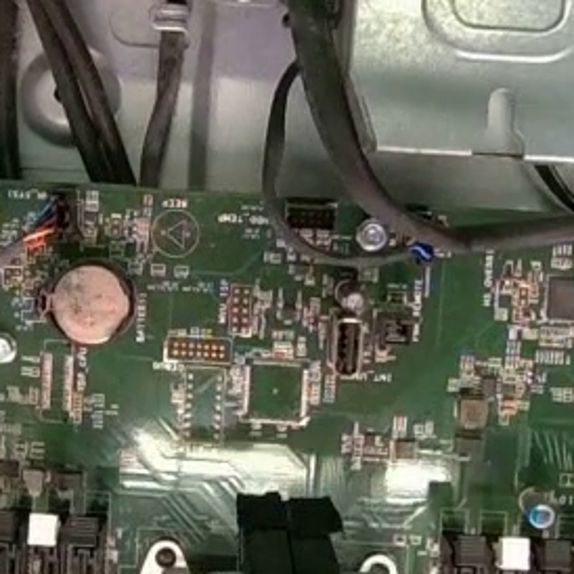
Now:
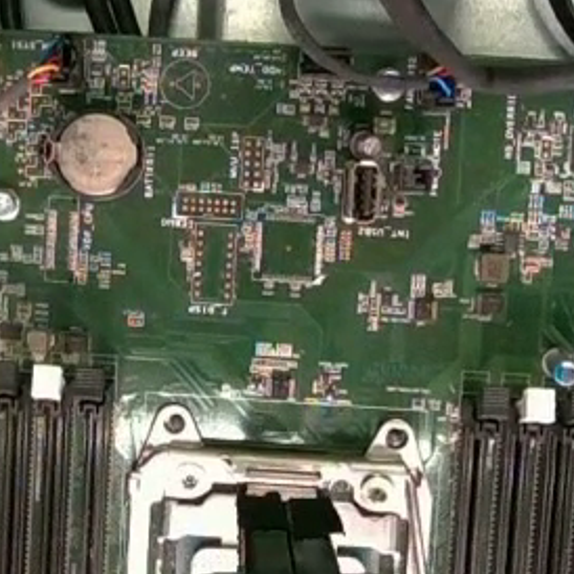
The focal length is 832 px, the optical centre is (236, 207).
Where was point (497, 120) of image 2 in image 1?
[476, 268]
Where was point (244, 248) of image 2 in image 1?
[232, 390]
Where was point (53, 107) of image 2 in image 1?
[47, 255]
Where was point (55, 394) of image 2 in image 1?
[51, 541]
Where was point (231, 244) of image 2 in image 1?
[220, 386]
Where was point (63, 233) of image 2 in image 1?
[58, 375]
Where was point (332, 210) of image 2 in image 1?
[316, 355]
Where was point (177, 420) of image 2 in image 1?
[168, 553]
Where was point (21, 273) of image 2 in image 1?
[18, 413]
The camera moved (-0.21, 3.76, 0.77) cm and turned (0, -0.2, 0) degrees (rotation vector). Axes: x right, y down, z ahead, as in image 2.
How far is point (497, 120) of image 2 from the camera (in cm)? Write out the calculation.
Match in image 1: (476, 268)
Lens distortion: small
Without the rotation = (476, 268) rotated by (0, 0.2, 0) degrees = (479, 268)
Disparity in y = 268 − 120 = 148 px
Pixels from centre = 268 − 207 = 61 px
Depth = (focal length × move down − pixels from centre × move ahead) / disparity = (832 × 3.76 − 61 × 0.77) / 148 = (3128.32 − 46.97) / 148 = 3081.35 / 148 = 20.8 cm
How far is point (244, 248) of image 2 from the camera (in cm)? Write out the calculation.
Match in image 1: (232, 390)
Lens distortion: small
Without the rotation = (232, 390) rotated by (0, 0.2, 0) degrees = (235, 390)
Disparity in y = 390 − 248 = 142 px
Pixels from centre = 390 − 207 = 183 px
Depth = (focal length × move down − pixels from centre × move ahead) / disparity = (832 × 3.76 − 183 × 0.77) / 142 = (3128.32 − 140.91) / 142 = 2987.41 / 142 = 21.0 cm
